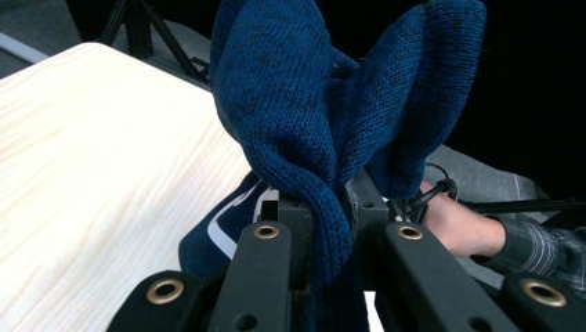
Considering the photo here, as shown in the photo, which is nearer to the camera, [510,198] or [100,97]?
[100,97]

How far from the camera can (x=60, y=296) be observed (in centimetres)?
25.2

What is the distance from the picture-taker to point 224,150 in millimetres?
401

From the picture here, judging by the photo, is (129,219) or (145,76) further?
(145,76)

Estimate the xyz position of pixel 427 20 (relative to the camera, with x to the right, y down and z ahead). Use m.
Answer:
(0.038, -0.041, 0.084)

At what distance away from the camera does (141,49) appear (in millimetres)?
1439

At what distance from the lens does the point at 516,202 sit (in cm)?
122.9

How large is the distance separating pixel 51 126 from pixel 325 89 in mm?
396

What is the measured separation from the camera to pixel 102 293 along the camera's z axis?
0.261 meters

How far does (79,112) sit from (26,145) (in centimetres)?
7.0

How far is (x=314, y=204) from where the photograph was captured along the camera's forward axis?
82 millimetres

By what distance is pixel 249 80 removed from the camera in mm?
90

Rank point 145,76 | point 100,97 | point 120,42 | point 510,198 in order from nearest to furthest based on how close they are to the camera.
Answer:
1. point 100,97
2. point 145,76
3. point 120,42
4. point 510,198

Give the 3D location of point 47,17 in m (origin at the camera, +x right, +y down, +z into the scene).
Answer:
(-1.271, -0.771, 1.543)

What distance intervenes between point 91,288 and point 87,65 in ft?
1.089

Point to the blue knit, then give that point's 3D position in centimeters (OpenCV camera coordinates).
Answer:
[311,104], at (0.5, -1.8, 8.9)

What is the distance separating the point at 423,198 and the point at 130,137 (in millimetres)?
344

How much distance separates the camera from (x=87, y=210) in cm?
30.4
